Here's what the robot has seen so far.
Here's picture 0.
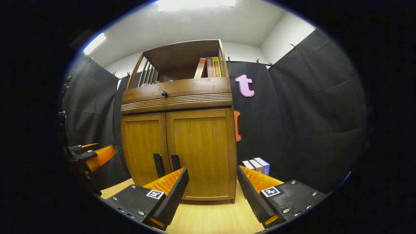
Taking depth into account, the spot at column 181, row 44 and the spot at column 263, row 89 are 0.902 m apart.
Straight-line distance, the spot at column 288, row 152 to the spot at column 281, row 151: 0.080 m.
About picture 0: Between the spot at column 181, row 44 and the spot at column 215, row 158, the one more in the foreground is the spot at column 215, row 158.
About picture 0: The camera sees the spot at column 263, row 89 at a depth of 0.939 m.
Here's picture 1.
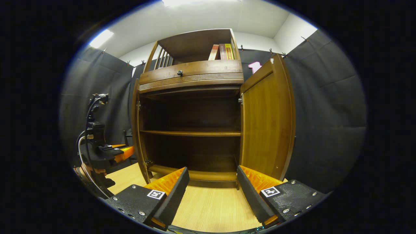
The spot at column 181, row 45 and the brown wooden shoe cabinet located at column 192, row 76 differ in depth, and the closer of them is the brown wooden shoe cabinet located at column 192, row 76.
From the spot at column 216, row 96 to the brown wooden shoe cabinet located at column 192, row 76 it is 0.258 m.
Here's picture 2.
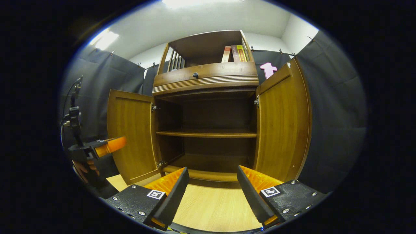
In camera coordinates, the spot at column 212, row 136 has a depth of 0.456 m.
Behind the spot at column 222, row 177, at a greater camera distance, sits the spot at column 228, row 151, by 0.292 m.
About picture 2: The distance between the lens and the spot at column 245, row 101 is 0.750 m.
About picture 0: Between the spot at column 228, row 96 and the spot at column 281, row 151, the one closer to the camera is the spot at column 228, row 96.
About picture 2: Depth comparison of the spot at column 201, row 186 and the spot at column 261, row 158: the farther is the spot at column 201, row 186.
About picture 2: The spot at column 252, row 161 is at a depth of 0.494 m.
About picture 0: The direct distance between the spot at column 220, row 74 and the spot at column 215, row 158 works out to 0.527 m.
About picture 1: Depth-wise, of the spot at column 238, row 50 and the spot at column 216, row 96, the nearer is the spot at column 238, row 50.
